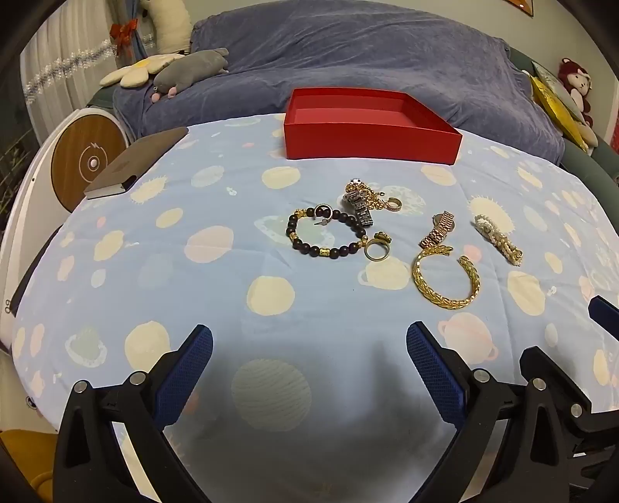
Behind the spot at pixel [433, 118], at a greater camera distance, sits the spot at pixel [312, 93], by 92 millimeters.
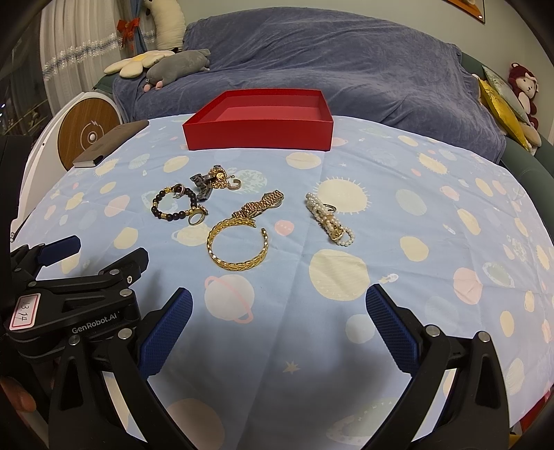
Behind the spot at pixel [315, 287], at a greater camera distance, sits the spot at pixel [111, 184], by 117 millimeters.
